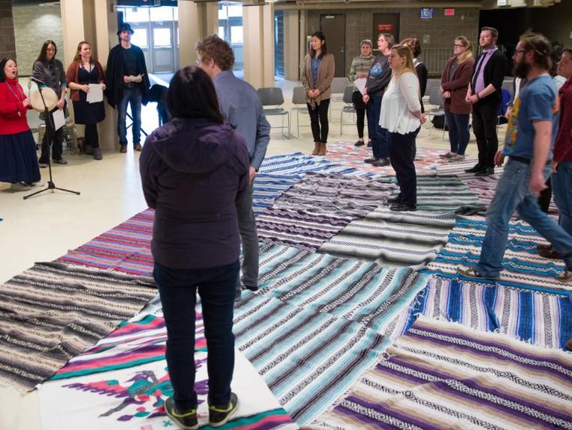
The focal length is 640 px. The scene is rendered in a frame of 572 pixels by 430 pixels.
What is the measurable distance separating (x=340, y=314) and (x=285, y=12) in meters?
16.2

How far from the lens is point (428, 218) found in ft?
18.1

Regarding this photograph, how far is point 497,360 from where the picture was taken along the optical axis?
3291 mm

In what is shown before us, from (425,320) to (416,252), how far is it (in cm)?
112

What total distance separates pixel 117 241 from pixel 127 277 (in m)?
0.81

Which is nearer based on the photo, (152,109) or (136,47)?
(136,47)

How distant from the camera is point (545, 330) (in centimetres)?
362

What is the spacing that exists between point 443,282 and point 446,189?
7.84ft

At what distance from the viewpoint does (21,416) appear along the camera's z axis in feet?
9.21

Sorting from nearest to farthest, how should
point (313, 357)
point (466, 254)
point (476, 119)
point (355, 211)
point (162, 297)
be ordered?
point (162, 297) < point (313, 357) < point (466, 254) < point (355, 211) < point (476, 119)

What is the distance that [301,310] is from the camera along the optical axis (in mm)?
3806

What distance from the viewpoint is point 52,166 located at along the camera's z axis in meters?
7.77

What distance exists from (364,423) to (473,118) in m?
4.87

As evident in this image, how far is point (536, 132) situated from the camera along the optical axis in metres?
3.69

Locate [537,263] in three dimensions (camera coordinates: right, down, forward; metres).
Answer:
(1.74, 0.34, 4.56)

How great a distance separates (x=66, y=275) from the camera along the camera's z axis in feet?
14.1

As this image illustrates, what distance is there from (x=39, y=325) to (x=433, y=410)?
7.19 feet

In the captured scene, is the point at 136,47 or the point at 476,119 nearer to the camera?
the point at 476,119

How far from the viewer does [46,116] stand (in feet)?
21.2

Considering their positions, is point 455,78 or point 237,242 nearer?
point 237,242

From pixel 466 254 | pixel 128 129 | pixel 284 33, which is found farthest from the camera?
pixel 284 33

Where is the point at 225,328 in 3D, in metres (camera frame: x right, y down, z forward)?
(-0.24, 0.45, 2.55)

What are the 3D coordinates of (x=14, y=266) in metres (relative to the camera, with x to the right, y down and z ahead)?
(-1.97, 0.37, 4.52)
